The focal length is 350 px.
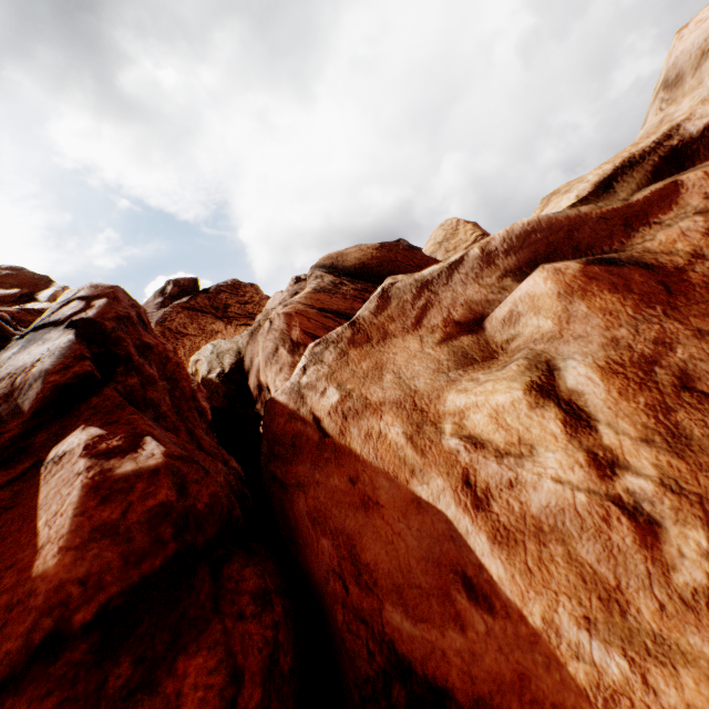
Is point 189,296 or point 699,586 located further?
point 189,296

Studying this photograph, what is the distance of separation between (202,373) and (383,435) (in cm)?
1196

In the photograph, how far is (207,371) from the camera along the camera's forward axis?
14.9 metres

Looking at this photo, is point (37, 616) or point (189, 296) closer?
point (37, 616)

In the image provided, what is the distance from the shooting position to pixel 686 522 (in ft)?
10.3

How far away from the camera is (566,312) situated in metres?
4.48

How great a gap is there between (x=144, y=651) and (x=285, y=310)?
838cm

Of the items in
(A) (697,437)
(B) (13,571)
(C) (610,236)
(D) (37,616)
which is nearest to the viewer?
(D) (37,616)

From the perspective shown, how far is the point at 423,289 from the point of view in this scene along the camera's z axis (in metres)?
6.28

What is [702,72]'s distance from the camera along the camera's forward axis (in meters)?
5.29

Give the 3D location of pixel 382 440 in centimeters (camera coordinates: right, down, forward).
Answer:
(40, 122, 505)

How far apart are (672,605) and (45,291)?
78.8ft

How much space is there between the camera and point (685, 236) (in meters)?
4.34

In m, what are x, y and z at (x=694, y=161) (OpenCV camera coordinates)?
(4.55, -2.59, 4.75)

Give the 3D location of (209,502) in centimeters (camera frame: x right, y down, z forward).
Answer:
(-171, 175, 420)

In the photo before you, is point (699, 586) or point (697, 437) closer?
point (699, 586)

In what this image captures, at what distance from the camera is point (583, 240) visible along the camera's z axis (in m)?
4.99

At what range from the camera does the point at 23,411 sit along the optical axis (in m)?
4.43

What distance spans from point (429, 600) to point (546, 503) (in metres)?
1.67

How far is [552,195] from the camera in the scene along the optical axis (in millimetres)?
7543

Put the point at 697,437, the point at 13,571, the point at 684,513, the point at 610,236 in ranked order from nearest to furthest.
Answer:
the point at 13,571, the point at 684,513, the point at 697,437, the point at 610,236

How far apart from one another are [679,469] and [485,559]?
6.72 ft

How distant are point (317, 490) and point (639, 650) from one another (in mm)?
3655
